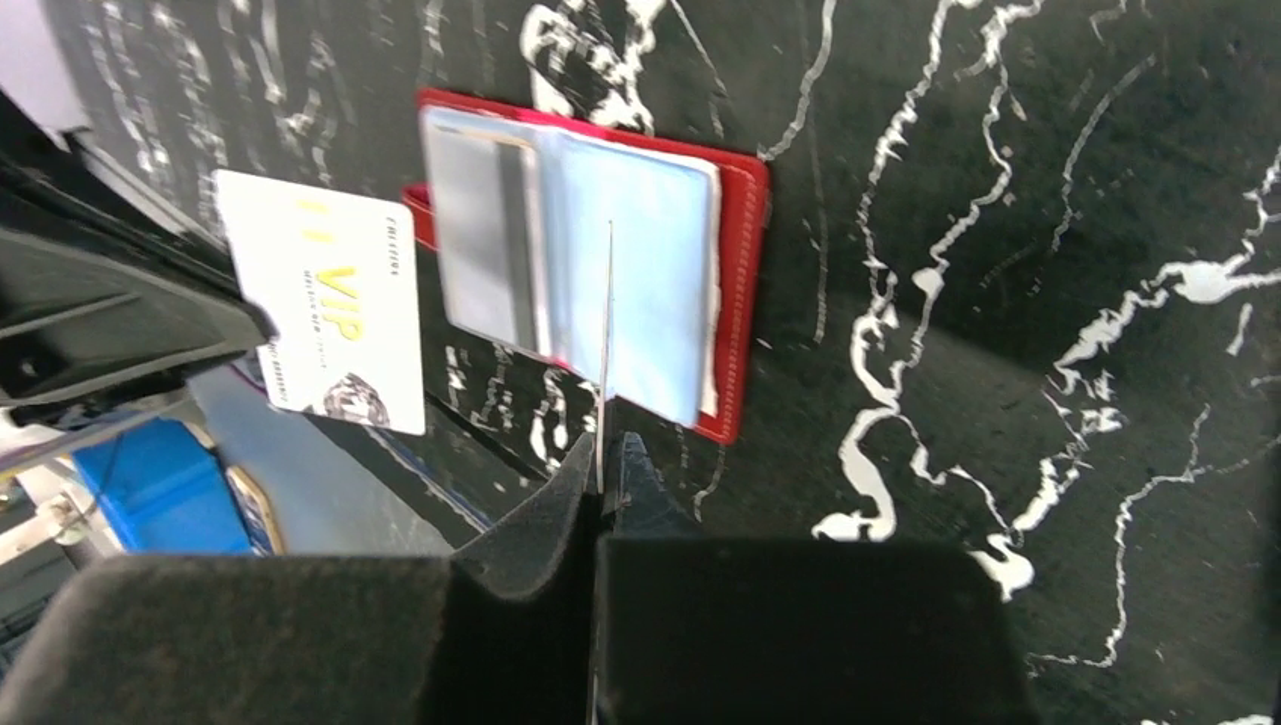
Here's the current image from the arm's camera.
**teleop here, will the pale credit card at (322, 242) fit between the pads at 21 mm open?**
No

